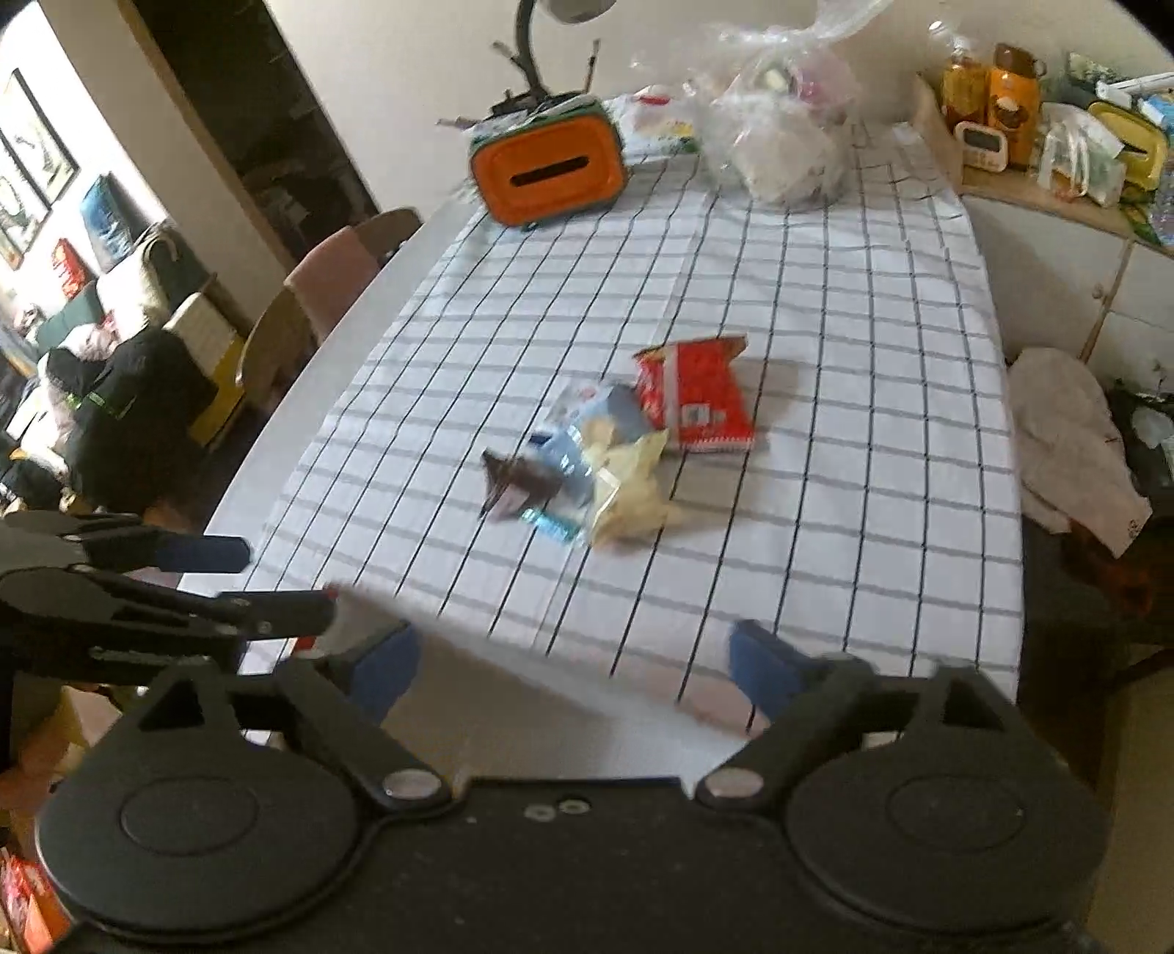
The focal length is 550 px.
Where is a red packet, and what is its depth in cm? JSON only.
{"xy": [698, 397], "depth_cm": 40.7}
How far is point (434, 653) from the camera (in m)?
0.367
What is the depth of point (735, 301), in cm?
49.2
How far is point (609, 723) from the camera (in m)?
0.319
